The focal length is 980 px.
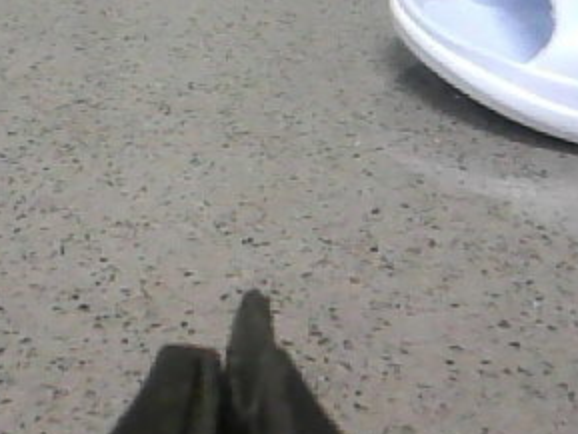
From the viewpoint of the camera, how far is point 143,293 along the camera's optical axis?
23.6 centimetres

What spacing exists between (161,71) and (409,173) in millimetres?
104

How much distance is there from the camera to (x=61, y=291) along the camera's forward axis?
23.4 centimetres

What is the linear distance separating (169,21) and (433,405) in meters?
0.230

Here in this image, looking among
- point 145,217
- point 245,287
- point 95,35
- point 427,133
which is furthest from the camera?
point 95,35

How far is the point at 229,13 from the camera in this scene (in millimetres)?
405

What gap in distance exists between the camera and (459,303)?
24.4 centimetres

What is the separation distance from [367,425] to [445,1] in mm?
208

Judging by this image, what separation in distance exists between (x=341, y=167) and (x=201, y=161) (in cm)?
4.3

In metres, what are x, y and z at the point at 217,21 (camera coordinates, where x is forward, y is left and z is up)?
(0.397, 0.029, 0.080)

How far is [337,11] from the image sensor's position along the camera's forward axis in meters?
0.418

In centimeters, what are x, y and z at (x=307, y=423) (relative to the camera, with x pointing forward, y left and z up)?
(10.0, -0.2, -2.1)

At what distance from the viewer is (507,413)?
0.212 metres

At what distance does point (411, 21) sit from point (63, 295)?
0.171 metres

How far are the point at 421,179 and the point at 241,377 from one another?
19.1 centimetres

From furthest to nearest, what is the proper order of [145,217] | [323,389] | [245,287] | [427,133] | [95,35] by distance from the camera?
[95,35]
[427,133]
[145,217]
[245,287]
[323,389]

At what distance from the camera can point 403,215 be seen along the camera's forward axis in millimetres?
278

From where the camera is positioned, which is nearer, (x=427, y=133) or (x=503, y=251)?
(x=503, y=251)

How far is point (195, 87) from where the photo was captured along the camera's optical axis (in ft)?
1.116

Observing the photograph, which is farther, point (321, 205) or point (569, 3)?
point (569, 3)

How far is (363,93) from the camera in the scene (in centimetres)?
34.8

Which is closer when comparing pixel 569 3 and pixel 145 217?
pixel 145 217

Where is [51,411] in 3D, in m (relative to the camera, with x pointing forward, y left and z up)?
(0.199, 0.049, -0.040)
